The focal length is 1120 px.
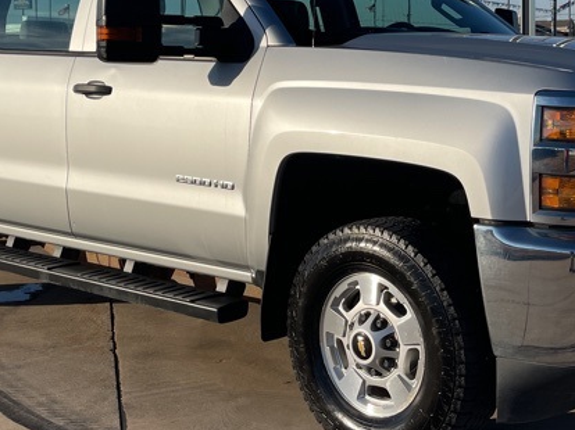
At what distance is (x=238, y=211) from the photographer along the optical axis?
4.52 metres

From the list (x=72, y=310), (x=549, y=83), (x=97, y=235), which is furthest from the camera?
(x=72, y=310)

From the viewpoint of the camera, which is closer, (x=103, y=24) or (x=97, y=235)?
(x=103, y=24)

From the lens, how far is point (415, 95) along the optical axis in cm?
391

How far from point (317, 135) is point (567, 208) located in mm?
986

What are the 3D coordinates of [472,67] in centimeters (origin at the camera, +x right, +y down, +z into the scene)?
(64, -51, 383)

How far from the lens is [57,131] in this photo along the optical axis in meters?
5.30

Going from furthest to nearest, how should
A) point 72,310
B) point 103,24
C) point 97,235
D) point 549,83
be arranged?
point 72,310
point 97,235
point 103,24
point 549,83

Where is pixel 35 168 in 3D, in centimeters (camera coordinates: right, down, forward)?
(-121, -23, 547)

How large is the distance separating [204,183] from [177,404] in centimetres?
99

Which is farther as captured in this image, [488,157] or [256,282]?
[256,282]

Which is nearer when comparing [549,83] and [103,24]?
[549,83]

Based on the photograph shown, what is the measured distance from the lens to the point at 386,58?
409cm

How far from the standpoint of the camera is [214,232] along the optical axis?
4.65 metres

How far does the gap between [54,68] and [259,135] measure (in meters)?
1.45

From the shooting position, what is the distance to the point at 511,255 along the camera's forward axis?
361cm

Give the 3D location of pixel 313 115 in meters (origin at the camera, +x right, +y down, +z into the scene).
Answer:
(0.10, -0.37, 4.16)

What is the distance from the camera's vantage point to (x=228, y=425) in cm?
464

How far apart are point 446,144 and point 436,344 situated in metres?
0.68

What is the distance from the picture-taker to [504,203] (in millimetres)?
3641

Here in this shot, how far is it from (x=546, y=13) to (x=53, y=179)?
14461 millimetres

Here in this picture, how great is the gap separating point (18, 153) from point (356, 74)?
2.12 meters

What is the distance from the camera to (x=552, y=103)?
3.58 meters
